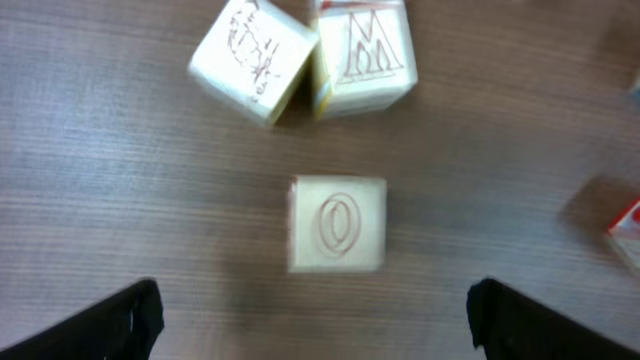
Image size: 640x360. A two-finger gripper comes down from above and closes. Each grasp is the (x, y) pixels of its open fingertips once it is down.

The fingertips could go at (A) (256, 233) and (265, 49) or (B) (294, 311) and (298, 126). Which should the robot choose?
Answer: B

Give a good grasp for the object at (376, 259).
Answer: [[261, 217], [388, 220]]

